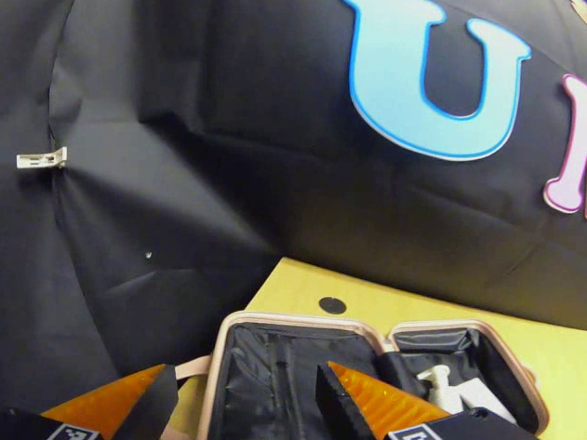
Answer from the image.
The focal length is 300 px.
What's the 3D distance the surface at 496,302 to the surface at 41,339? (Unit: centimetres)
93.9
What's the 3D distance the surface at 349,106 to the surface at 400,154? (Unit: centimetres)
11.4
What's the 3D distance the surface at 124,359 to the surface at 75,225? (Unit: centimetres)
36.6
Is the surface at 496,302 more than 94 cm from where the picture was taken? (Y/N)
N
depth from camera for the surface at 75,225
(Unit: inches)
17.2
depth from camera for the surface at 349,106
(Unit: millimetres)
421
